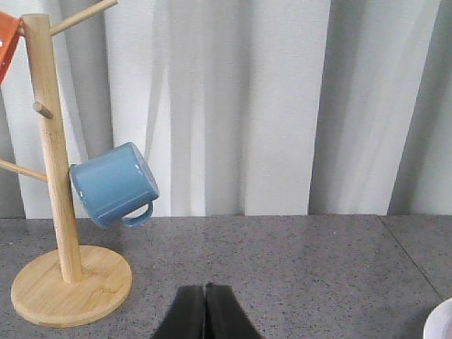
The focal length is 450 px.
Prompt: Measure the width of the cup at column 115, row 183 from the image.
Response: 2.9in

